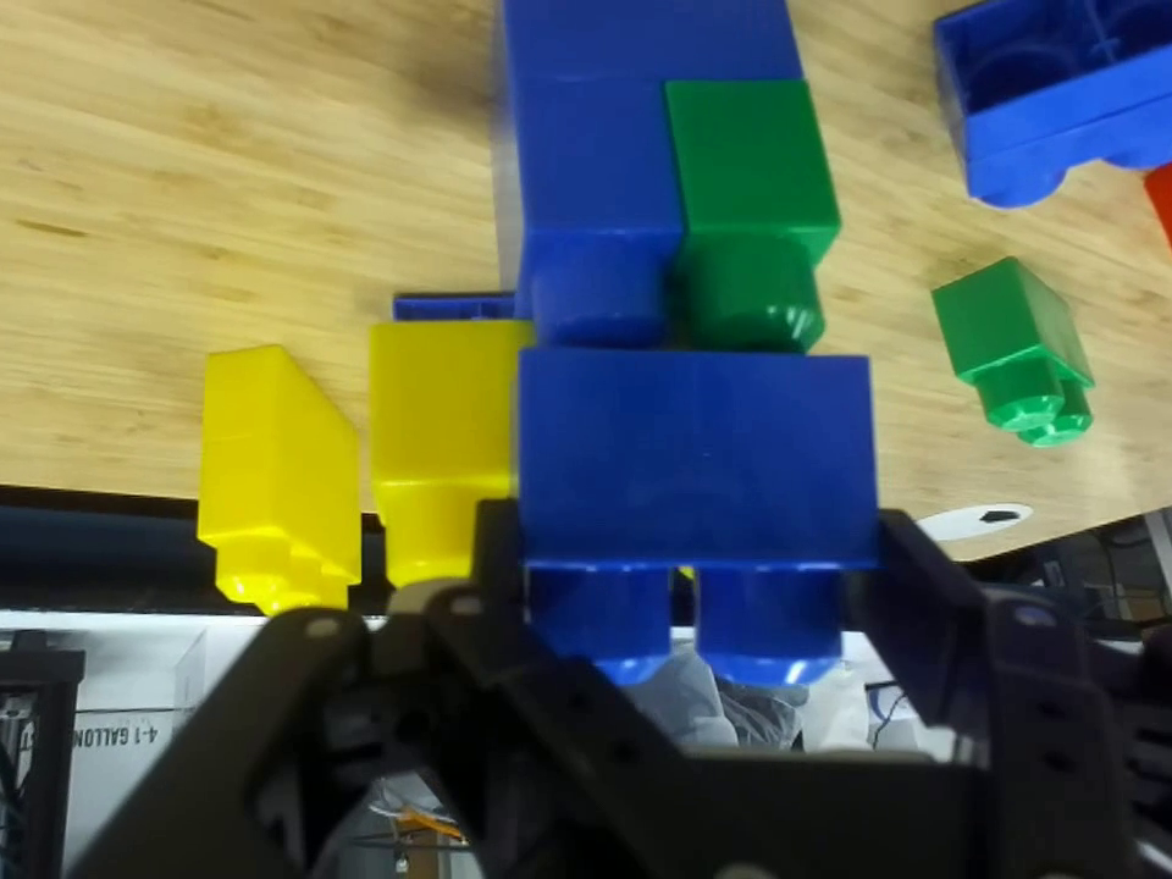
Operator: Reading the picture like a line of English text, which of the solid blue block at pixel (767, 626) or the yellow brick at pixel (278, 437) would you reach last?
Robot: the solid blue block
Operator: Suppose the yellow brick at pixel (278, 437) gets packed so it sits right over the solid blue block at pixel (767, 626). In the photo, does the yellow brick at pixel (278, 437) move left or right?
Robot: right
Operator: Would a depth camera at this viewpoint give the solid blue block at pixel (767, 626) a greater depth reading than the yellow brick at pixel (278, 437)?
Robot: no
